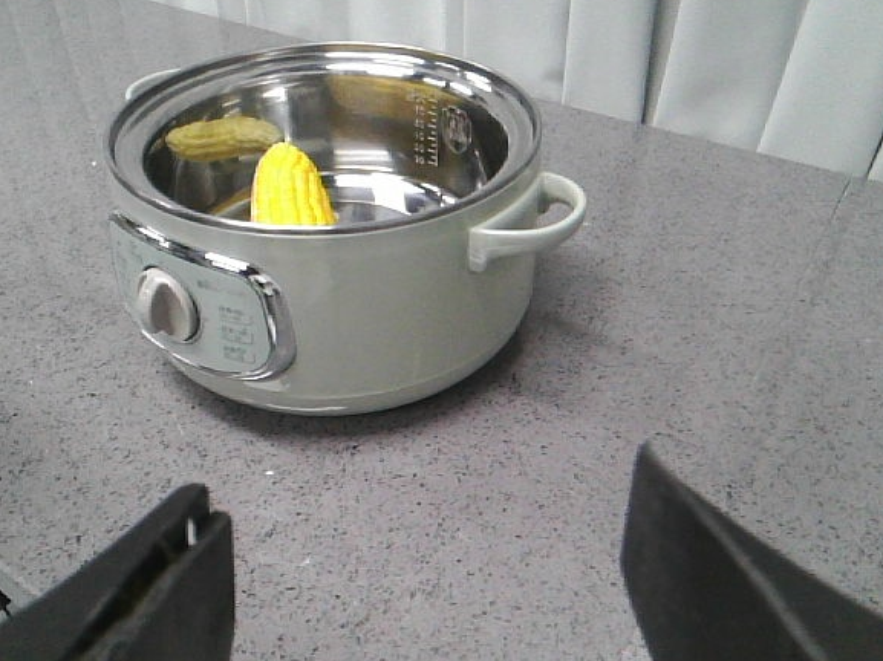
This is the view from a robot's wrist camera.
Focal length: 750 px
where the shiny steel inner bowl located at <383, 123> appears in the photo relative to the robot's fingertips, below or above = above
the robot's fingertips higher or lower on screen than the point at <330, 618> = higher
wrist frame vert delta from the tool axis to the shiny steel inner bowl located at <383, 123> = 2 cm up
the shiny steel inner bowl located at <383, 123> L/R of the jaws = left
